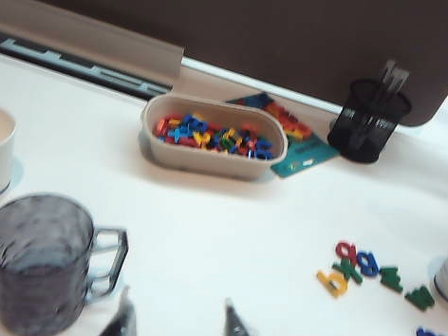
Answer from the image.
The off-center distance of the dark mug at (37, 263) from the gripper centerline is 6.2 inches to the left.
In this image, the depth of the dark mug at (37, 263) is roughly 15.4 inches.
